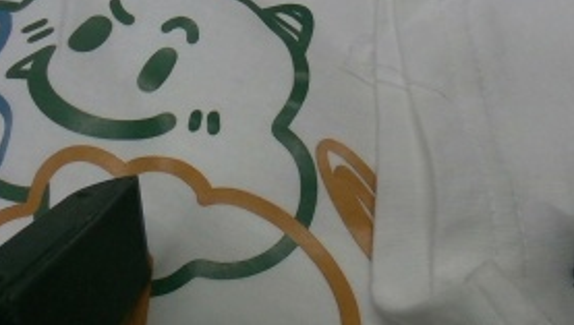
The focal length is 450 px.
Need the camera-distance difference: the spot at x=311, y=56 minus the folded sleeve at x=461, y=257. (Unit: cm) Use a full sentence. The distance from the camera to the spot at x=311, y=56 minus the distance to the folded sleeve at x=461, y=257 comes out to 2.8 centimetres.
Work out how far the folded sleeve at x=461, y=257 is from the spot at x=336, y=145. (Unit: cm) Use a full sentence. Taking depth into account, the folded sleeve at x=461, y=257 and the spot at x=336, y=145 are 3.9 centimetres apart.
Depth-wise, how much farther is the spot at x=71, y=108 than the spot at x=349, y=319 in cm? Use a full sentence. Compared with the spot at x=349, y=319, the spot at x=71, y=108 is farther from the lens by 2.7 centimetres.
